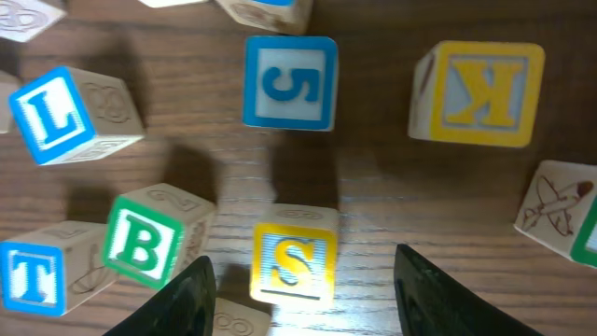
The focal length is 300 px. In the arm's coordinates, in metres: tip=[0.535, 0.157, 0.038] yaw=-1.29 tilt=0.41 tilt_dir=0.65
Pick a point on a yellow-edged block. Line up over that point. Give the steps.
Yellow-edged block: pixel (293, 271)
Where the gripper would land: (300, 263)
Gap right in the image: about -0.003 m
Gap up in the image: about -0.003 m
Image right, in the arm's axes = (cos(yaw), sin(yaw)) = (cos(-1.29), sin(-1.29)) = (0.277, -0.961)
Image up, in the arm's axes = (-sin(yaw), cos(yaw)) = (0.961, 0.277)
Move = gap right * image right + gap up * image up = -0.003 * (0.277, -0.961) + (-0.003) * (0.961, 0.277) = (-0.004, 0.002) m
Target = tip + move = (0.535, 0.157) + (-0.004, 0.002) = (0.531, 0.159) m
Length of the move = sqrt((-0.004)^2 + 0.002^2) = 0.004 m
Already lined up (within 0.02 m)? 0.004 < 0.02, so yes
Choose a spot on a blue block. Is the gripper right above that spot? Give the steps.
Blue block: pixel (291, 76)
Where the gripper would land: (300, 263)
Gap right in the image: about -0.002 m
Gap up in the image: about 0.064 m
Image right, in the arm's axes = (cos(yaw), sin(yaw)) = (cos(-1.29), sin(-1.29)) = (0.277, -0.961)
Image up, in the arm's axes = (-sin(yaw), cos(yaw)) = (0.961, 0.277)
Move = gap right * image right + gap up * image up = -0.002 * (0.277, -0.961) + 0.064 * (0.961, 0.277) = (0.061, 0.020) m
Target = tip + move = (0.535, 0.157) + (0.061, 0.020) = (0.596, 0.177) m
Length of the move = sqrt(0.061^2 + 0.020^2) = 0.064 m
Lined up (within 0.02 m)? 0.064 >= 0.02, so no
